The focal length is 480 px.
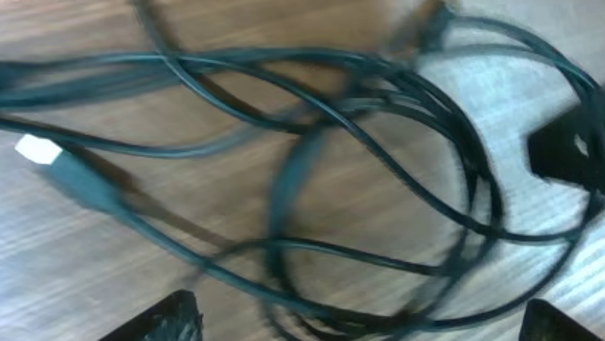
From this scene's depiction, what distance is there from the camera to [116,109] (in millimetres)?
172

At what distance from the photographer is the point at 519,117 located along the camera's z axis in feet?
0.721

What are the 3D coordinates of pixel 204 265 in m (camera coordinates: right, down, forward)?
(-0.035, 0.035, 0.181)

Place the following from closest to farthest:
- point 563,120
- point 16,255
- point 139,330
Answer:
point 139,330 < point 563,120 < point 16,255

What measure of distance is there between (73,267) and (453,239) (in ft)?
0.490

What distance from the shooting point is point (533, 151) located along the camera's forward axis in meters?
0.146

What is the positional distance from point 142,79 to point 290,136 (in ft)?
0.185

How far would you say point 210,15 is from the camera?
18.0 cm

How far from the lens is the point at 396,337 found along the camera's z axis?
204 millimetres

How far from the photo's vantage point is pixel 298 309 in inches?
7.54

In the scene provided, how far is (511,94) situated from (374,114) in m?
0.075

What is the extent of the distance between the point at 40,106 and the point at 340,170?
0.350 ft

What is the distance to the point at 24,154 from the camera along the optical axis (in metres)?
0.165

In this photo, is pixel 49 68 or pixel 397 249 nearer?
pixel 49 68

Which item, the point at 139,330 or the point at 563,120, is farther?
the point at 563,120

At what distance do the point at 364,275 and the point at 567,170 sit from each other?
94 millimetres

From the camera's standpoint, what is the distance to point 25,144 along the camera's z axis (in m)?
0.165

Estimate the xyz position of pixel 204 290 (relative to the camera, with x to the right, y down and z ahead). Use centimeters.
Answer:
(-3.5, 4.4, 18.2)

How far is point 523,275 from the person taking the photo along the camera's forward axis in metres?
0.222

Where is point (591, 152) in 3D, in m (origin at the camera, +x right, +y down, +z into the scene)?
(0.086, -0.005, 0.131)

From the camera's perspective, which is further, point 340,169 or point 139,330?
point 340,169

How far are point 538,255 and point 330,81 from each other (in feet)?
0.446

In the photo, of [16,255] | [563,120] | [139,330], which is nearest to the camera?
[139,330]
